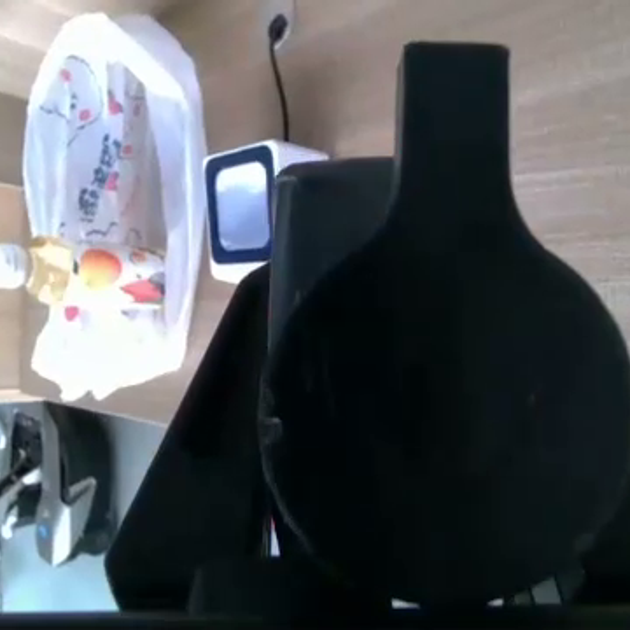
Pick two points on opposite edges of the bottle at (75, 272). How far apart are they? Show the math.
True size ≈ 5.7 cm
Endpoints: (73, 304), (77, 245)
Apparent size = √((77 - 73)² + (304 - 245)²) = 59 px
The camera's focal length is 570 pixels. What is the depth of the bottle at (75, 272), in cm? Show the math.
Depth = focal length × true size / apparent size = 570 × 5.7 / 59 = 55.1 cm
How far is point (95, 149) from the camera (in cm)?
60.4
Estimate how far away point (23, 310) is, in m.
0.885
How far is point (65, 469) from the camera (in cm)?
196.2
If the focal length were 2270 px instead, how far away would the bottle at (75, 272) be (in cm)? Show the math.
Depth = focal length × true size / apparent size = 2270 × 5.7 / 59 = 219.3 cm
